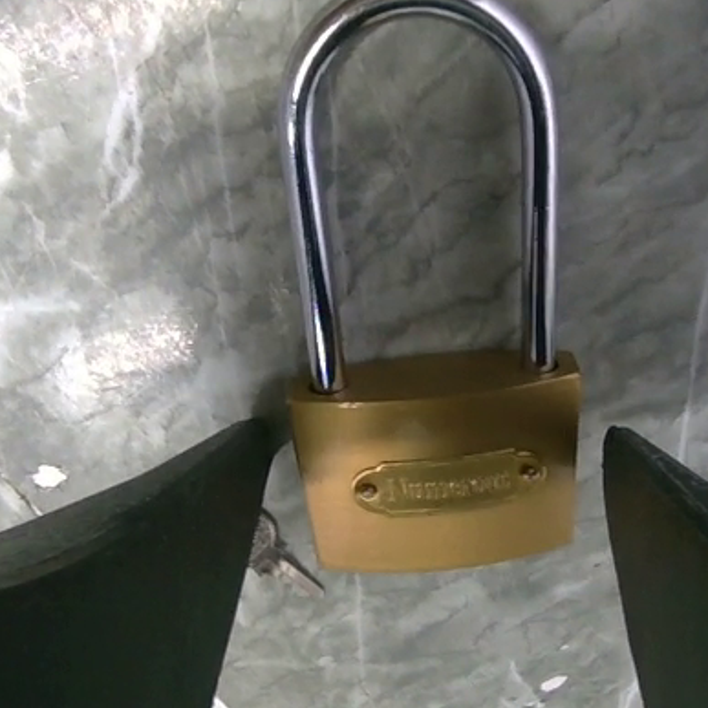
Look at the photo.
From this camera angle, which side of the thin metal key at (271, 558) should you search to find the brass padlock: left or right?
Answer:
right
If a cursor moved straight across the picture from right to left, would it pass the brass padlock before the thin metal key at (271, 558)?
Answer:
yes
